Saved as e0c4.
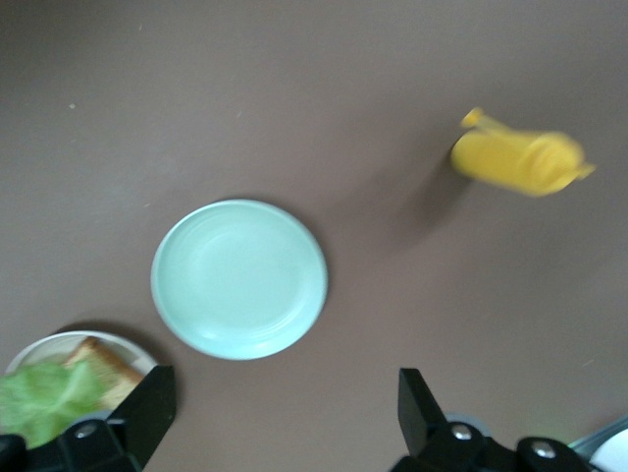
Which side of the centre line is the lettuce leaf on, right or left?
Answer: left
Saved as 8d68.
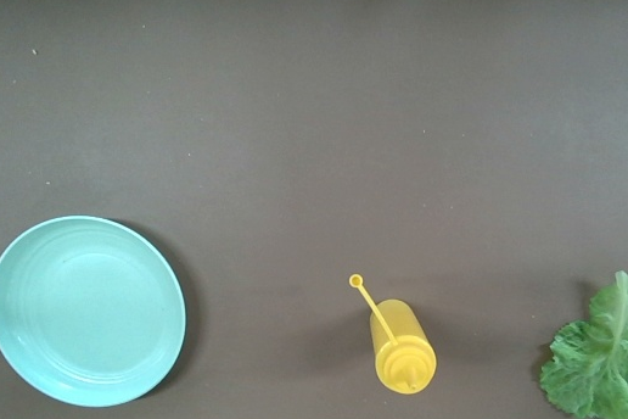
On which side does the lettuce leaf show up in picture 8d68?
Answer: right
